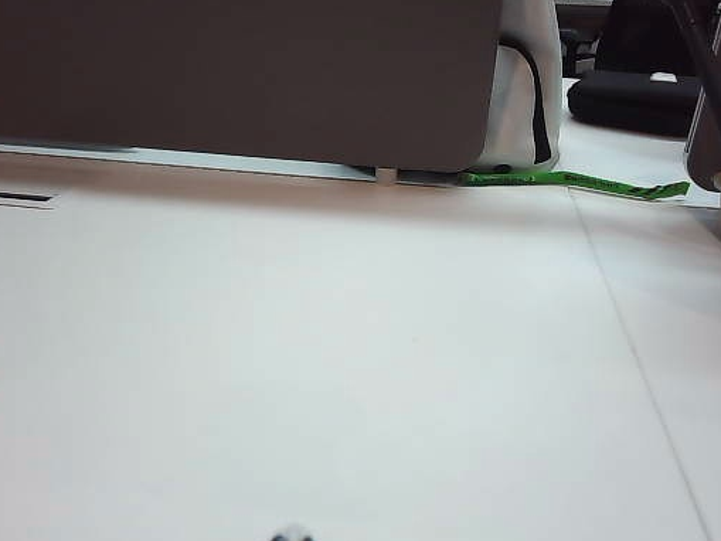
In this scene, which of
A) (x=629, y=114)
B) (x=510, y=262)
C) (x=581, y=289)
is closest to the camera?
(x=581, y=289)

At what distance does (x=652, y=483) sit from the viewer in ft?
1.059

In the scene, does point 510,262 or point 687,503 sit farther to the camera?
point 510,262

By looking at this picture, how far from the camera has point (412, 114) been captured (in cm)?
66.1

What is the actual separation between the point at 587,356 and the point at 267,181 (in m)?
0.406

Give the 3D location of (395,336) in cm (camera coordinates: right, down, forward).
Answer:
(2.4, 4.5, 43.5)

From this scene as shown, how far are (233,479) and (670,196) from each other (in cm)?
57.4

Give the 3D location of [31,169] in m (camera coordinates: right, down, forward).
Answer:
(-0.362, -0.111, 0.712)

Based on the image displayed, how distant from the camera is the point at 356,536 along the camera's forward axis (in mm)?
286

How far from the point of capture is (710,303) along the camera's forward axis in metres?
0.493

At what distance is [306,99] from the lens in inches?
26.29

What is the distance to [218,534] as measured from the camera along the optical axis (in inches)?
11.17

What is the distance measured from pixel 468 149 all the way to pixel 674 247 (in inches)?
8.59

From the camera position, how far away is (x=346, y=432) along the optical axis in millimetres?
348

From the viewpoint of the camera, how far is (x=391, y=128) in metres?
0.671

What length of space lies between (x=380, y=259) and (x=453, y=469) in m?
0.243

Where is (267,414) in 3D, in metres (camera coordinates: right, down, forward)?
(-0.052, 0.081, 0.359)

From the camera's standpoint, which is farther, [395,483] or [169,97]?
[169,97]

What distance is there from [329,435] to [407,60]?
419 millimetres

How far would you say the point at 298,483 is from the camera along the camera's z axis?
313 mm

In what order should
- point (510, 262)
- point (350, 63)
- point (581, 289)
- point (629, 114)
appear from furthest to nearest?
1. point (629, 114)
2. point (350, 63)
3. point (510, 262)
4. point (581, 289)

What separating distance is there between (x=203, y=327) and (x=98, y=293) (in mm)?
94

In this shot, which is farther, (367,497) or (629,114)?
(629,114)
